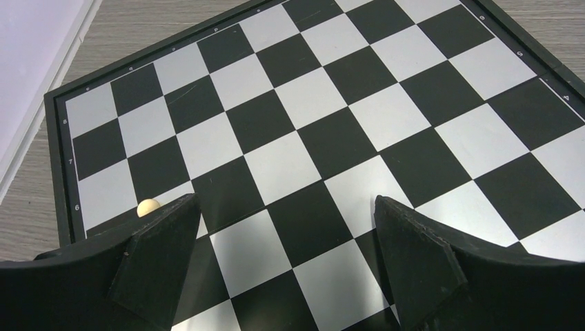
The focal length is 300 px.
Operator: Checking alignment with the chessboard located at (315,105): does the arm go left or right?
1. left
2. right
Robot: 2
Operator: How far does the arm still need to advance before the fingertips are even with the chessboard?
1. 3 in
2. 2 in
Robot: 1
